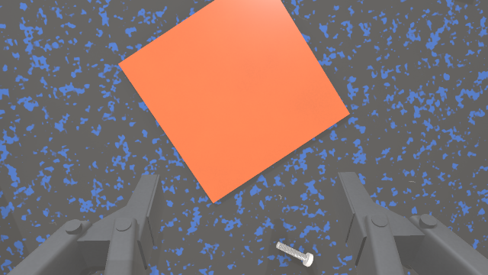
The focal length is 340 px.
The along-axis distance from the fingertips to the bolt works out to 2.9 cm.
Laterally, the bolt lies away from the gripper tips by 2.9 cm right.
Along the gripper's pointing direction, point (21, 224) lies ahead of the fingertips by 3.9 cm.
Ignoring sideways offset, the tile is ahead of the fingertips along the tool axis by 7.9 cm.
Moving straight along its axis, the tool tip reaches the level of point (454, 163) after 6.1 cm.
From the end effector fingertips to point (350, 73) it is 10.7 cm.
